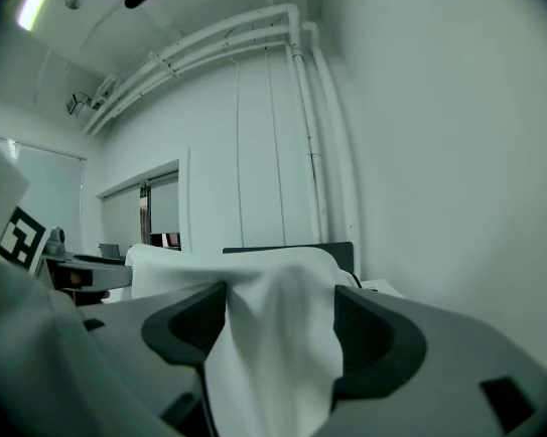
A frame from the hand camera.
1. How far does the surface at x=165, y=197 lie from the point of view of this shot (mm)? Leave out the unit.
1439
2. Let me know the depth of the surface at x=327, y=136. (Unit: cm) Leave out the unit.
92.6
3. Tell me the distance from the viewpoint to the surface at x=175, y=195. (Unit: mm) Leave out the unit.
1398
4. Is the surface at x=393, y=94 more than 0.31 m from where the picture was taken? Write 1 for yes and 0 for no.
1
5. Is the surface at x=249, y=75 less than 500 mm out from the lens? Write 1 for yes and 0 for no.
0
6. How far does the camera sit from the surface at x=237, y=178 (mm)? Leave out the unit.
1075
